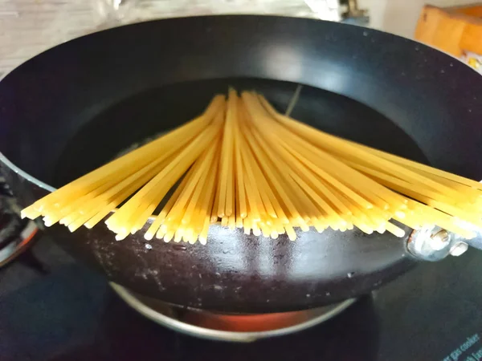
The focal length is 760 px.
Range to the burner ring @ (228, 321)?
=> About 48.8 cm
